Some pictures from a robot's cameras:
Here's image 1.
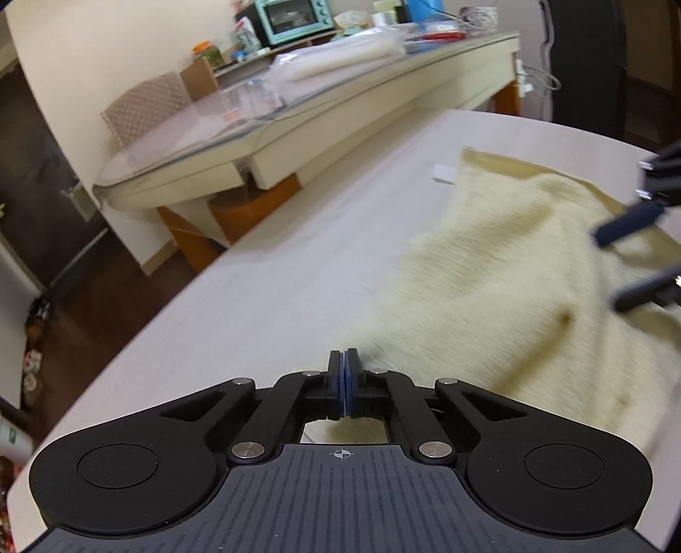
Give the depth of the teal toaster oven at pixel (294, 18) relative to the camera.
About 129.0 cm
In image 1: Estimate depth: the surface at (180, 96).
About 125.1 cm
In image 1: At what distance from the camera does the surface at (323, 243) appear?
About 25.9 cm
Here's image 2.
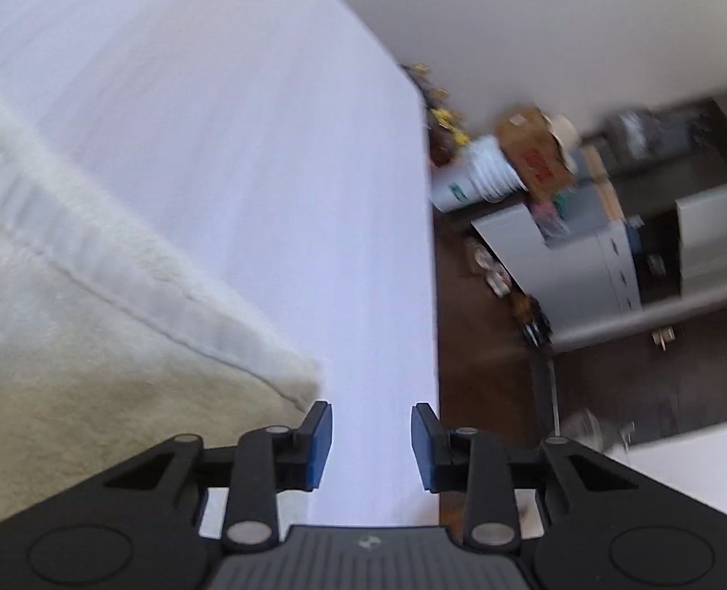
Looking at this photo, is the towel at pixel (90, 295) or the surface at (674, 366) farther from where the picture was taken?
The surface at (674, 366)
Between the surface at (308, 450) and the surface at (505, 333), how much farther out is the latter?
About 239.8 cm
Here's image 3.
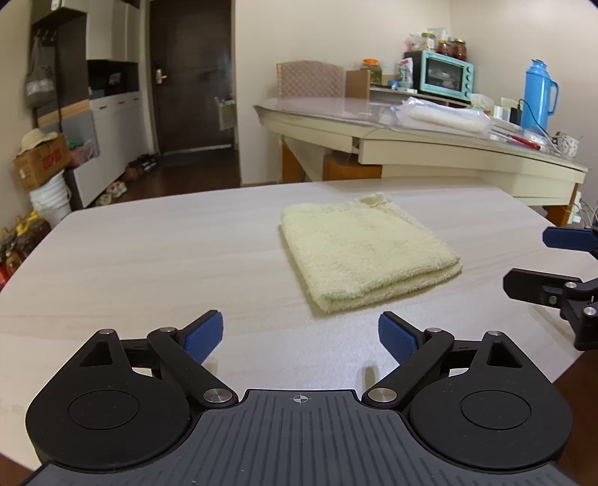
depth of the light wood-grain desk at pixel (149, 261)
About 24.8 cm
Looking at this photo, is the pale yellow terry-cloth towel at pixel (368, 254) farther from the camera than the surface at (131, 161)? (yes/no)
No
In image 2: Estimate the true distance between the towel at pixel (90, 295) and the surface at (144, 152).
About 6.4 cm
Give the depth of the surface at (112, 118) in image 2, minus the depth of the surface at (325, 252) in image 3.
-11.5 cm
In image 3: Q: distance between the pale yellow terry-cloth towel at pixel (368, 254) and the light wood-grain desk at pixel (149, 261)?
About 20.7 cm
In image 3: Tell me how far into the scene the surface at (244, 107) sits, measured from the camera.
About 166.7 cm
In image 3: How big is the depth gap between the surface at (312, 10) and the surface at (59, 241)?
About 107.1 cm
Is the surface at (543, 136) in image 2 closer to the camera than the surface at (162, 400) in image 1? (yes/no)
No
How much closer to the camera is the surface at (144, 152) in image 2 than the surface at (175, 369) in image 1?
7.7 cm
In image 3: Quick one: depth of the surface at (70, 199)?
About 151.9 cm
